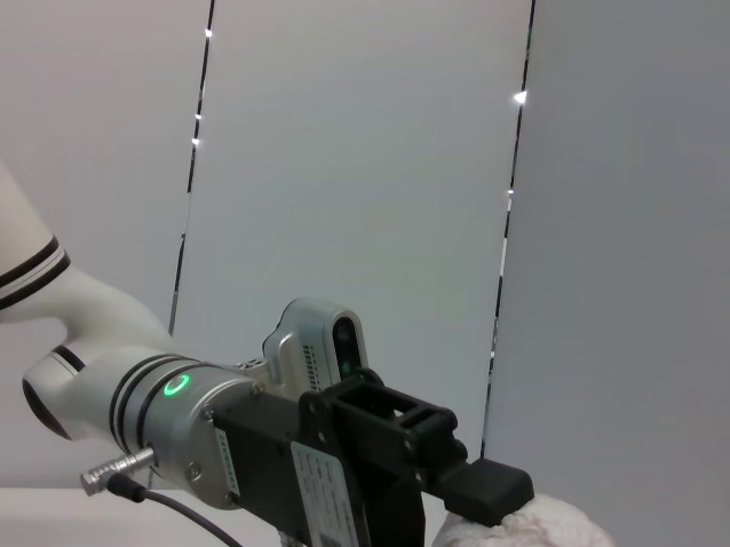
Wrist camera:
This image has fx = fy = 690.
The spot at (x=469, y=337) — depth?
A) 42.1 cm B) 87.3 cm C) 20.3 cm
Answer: B)
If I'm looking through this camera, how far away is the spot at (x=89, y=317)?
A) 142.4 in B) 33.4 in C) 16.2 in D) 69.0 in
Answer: C)
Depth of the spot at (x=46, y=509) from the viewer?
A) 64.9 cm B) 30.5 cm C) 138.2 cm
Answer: A)
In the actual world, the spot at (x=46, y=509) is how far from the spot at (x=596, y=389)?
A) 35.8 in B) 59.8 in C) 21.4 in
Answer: C)
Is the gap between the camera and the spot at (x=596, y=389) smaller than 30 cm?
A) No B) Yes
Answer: A)
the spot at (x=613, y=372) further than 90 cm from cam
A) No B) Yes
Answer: A)
